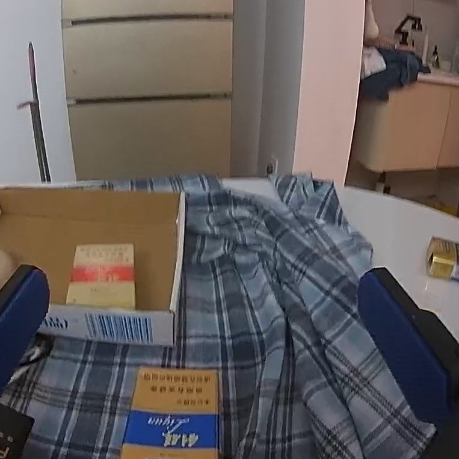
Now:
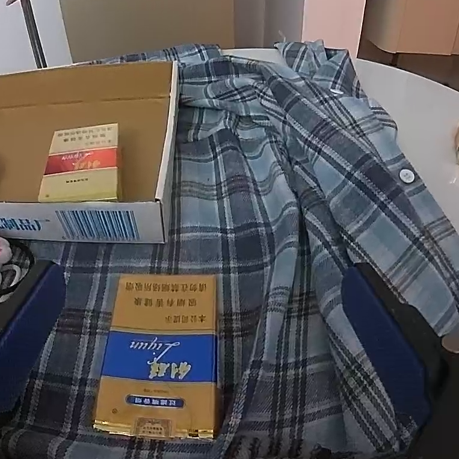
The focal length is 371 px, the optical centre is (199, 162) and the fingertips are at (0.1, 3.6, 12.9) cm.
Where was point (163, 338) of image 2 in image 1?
[175, 416]
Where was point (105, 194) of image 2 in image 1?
[125, 303]
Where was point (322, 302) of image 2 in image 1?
[303, 391]
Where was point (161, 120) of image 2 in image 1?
[171, 245]
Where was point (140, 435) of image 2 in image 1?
out of view
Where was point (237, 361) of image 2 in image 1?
[234, 436]
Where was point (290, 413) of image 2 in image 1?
out of view
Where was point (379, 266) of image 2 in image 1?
[351, 362]
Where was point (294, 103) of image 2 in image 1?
[283, 234]
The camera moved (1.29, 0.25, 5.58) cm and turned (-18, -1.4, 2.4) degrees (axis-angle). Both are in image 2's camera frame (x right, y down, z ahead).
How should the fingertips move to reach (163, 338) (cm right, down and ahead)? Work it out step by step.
In image 1: (175, 416)
Lens distortion: too large to triangulate
Estimated depth ≈ 16.3 cm
Right of the camera ≈ -1.7 cm
Down from the camera ≈ 8.4 cm
Offset = (right, down, depth) − fingertips = (-1.7, 8.4, 16.3) − (0.1, 3.6, 12.9) = (-1.8, 4.8, 3.4) cm
Between the fingers? no
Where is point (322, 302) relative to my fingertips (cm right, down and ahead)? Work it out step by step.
In image 1: (303, 391)
Lens distortion: too large to triangulate
Estimated depth ≈ 17.5 cm
Right of the camera ≈ 6.3 cm
Down from the camera ≈ 7.3 cm
Offset = (right, down, depth) − fingertips = (6.3, 7.3, 17.5) − (0.1, 3.6, 12.9) = (6.2, 3.7, 4.6) cm
Between the fingers? no
